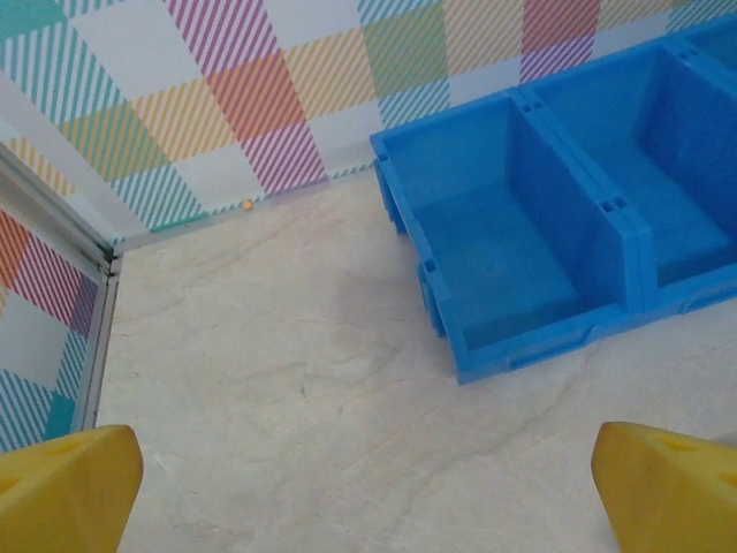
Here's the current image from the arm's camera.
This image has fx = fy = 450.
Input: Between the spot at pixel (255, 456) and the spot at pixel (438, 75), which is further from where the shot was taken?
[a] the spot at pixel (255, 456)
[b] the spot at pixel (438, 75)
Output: b
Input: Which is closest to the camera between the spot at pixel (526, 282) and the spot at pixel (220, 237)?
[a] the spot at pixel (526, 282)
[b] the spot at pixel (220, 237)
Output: a
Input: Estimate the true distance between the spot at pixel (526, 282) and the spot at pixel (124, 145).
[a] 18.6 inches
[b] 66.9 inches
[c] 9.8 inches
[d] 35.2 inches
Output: a
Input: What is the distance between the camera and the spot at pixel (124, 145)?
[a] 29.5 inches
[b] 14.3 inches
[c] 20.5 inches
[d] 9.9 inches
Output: c
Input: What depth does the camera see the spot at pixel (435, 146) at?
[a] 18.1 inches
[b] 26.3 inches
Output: a
